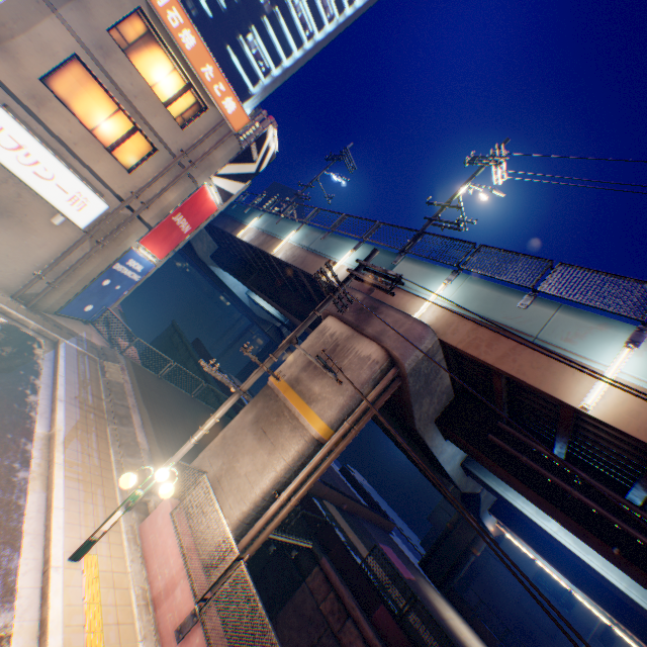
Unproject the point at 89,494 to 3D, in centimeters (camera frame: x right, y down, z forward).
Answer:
(-573, 419, 791)

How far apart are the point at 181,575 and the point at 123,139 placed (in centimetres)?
1534

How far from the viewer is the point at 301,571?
51.2 ft

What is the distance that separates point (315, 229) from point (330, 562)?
16.5 meters

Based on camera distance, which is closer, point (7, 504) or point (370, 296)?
point (7, 504)

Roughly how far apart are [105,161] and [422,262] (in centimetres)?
1332

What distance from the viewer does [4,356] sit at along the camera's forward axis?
32.8 ft

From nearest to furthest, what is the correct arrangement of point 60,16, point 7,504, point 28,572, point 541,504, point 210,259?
point 28,572, point 7,504, point 541,504, point 60,16, point 210,259

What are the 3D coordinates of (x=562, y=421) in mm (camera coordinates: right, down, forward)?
(6011, 2453, 8133)

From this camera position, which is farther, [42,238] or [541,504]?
[42,238]

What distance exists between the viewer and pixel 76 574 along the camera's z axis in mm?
6148

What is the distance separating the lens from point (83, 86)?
12.4m

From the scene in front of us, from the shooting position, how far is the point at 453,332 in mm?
9906

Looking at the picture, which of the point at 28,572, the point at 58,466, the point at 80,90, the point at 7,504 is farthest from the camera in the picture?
the point at 80,90

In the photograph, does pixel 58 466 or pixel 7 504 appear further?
pixel 58 466

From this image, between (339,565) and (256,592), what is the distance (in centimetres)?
1157

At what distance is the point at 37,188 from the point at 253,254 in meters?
11.6

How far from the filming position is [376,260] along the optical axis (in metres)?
13.6

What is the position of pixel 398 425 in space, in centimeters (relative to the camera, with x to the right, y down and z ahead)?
(317, 428, 1362)

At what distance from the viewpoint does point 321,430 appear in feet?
30.5

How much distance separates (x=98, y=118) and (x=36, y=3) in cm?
331

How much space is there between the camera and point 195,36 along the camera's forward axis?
43.1 ft

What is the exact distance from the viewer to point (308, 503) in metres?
17.6
